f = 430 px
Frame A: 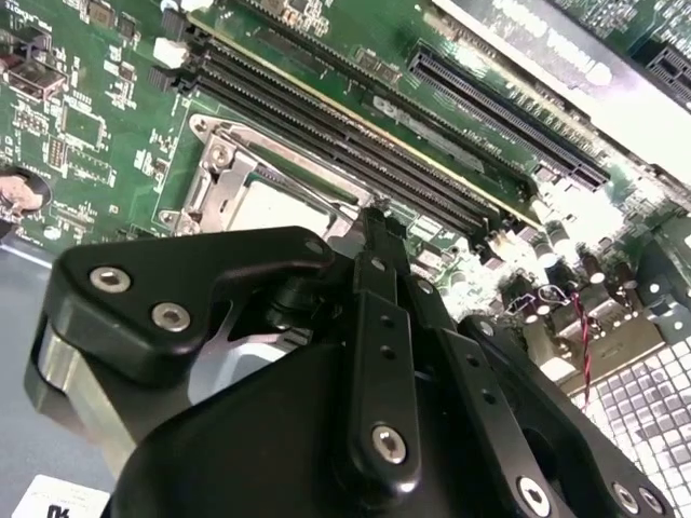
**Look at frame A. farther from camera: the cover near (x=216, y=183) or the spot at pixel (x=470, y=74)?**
the cover near (x=216, y=183)

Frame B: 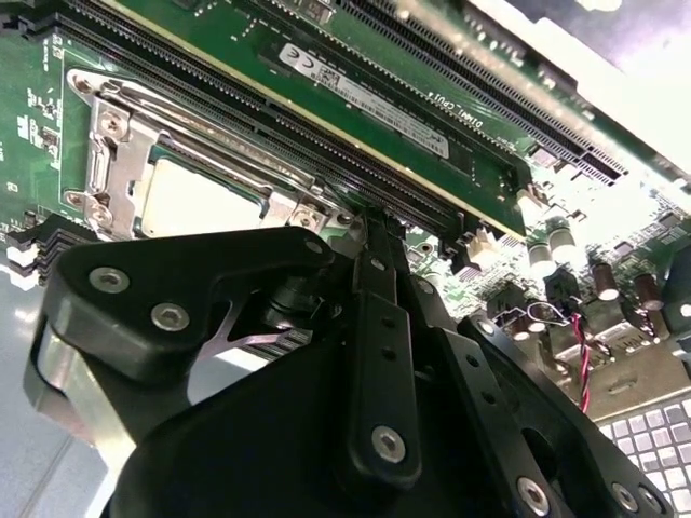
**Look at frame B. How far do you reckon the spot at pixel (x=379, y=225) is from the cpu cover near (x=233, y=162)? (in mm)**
about 53 mm

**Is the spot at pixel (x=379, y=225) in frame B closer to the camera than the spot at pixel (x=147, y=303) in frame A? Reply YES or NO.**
NO

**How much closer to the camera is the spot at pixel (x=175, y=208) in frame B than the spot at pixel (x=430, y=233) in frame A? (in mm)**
45 mm

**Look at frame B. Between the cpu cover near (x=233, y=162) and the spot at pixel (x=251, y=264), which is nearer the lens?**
the spot at pixel (x=251, y=264)

